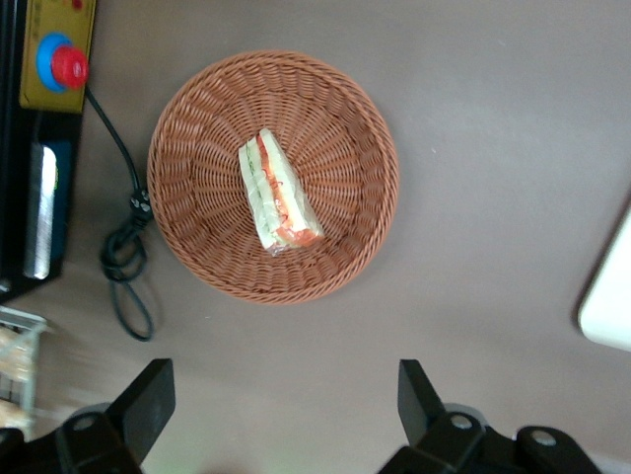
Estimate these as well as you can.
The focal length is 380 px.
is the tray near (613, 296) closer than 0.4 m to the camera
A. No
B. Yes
A.
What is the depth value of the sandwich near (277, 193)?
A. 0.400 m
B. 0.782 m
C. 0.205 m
A.
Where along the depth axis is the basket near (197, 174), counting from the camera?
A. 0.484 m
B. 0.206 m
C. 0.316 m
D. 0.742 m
A.
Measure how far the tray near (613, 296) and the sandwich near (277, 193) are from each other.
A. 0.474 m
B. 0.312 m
A.
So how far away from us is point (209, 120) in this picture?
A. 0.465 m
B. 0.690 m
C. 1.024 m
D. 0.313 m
A.
